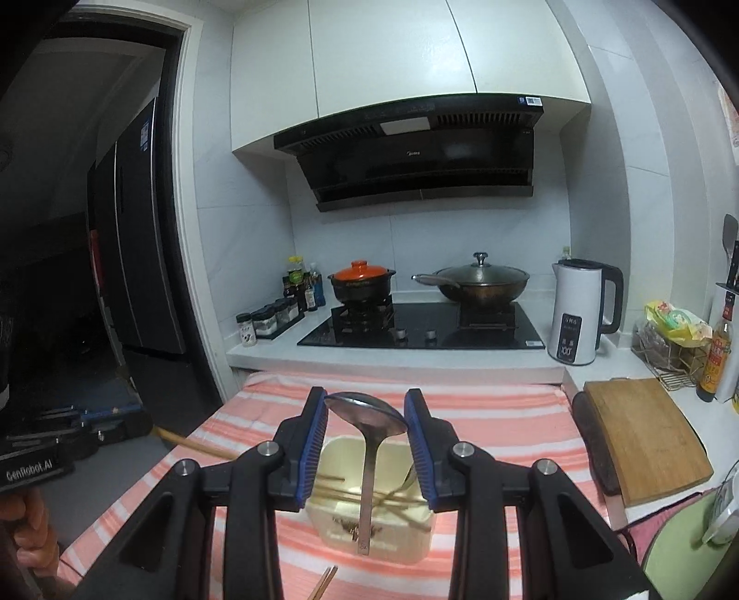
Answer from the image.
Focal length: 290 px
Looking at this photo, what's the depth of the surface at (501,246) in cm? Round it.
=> 104
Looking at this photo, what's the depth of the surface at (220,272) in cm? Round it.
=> 87
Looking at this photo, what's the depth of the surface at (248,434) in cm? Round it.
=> 56
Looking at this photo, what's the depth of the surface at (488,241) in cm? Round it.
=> 105
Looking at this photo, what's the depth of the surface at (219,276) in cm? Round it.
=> 87
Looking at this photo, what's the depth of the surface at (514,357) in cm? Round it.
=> 64
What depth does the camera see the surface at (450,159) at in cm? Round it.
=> 85
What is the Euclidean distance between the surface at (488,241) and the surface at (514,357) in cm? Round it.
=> 59
